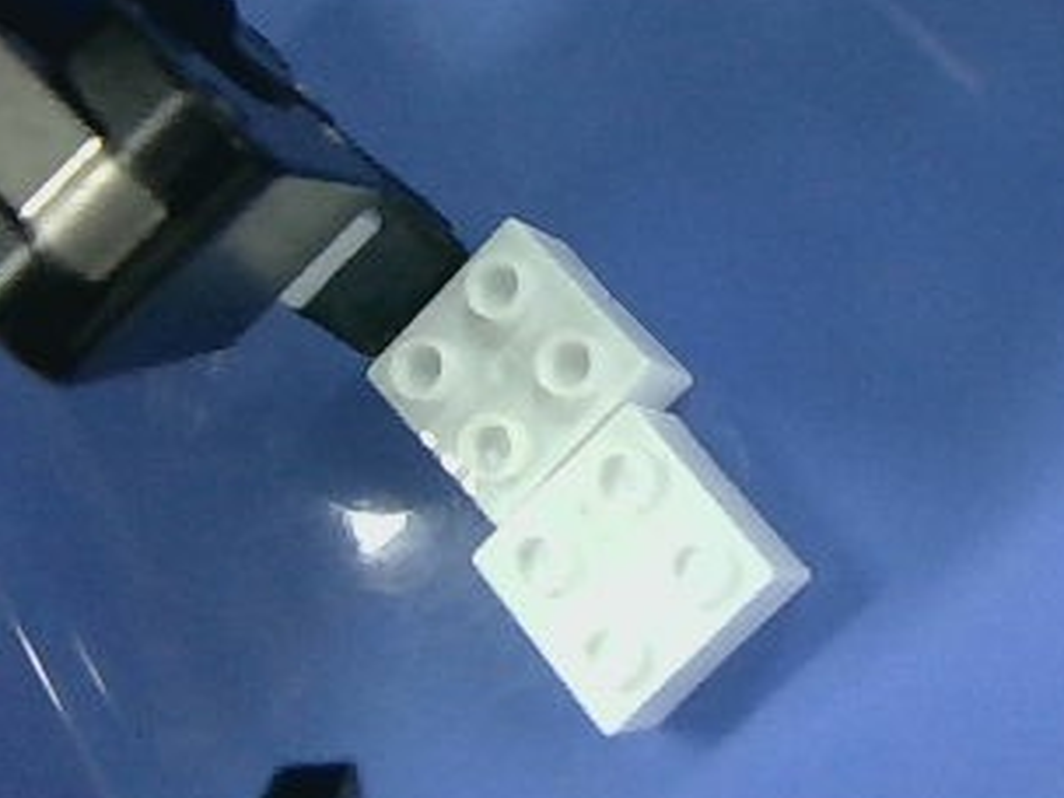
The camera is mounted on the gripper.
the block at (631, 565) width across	0.035 meters
